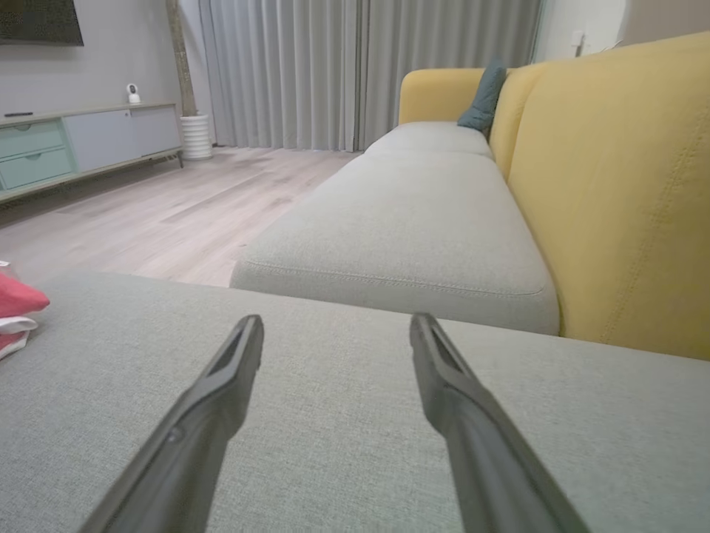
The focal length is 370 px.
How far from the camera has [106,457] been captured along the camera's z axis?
0.232m

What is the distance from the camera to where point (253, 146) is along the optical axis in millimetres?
4017

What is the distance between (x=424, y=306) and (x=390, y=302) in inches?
2.02

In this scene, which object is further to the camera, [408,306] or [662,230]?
[408,306]

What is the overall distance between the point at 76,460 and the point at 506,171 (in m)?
1.541

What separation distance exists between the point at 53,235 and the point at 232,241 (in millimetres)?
928

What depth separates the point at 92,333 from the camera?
1.206 feet

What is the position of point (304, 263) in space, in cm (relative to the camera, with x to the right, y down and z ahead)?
(-8.7, -0.4, 62.0)

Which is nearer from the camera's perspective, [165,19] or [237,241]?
[237,241]

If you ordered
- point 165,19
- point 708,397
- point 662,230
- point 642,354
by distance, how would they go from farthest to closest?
point 165,19 > point 662,230 > point 642,354 > point 708,397

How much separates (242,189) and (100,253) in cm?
109.1

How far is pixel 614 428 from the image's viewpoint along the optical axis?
269 millimetres

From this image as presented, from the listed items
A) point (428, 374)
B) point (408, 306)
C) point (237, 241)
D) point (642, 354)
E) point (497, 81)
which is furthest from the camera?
point (497, 81)

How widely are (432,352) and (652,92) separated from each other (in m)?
0.557

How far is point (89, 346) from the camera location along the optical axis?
345 mm

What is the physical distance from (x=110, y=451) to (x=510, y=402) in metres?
0.304

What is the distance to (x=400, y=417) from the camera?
0.269 meters

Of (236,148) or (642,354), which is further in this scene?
(236,148)

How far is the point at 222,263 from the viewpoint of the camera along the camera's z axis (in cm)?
139.0

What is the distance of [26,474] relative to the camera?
8.57 inches

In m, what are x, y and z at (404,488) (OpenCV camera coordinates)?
(0.031, 0.139, 0.219)

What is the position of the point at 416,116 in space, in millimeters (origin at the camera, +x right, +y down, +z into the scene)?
(424, -1052, 2680)

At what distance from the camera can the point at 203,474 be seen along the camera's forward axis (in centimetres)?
6.2
